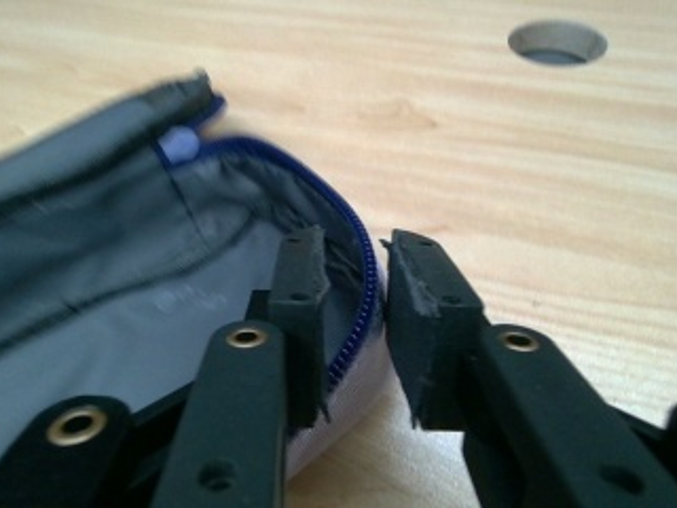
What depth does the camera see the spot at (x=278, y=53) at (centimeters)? 27.3 centimetres.
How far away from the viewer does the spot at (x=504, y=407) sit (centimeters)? 6.4 centimetres.
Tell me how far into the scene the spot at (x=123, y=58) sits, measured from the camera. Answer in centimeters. 28.5 centimetres.
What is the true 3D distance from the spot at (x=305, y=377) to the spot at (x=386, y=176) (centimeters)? 13.7 centimetres.
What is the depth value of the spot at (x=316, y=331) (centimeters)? 7.6 centimetres.
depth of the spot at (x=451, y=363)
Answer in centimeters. 7.8 centimetres.
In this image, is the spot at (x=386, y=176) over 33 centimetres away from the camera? No.
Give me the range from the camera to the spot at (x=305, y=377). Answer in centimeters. 7.8 centimetres.
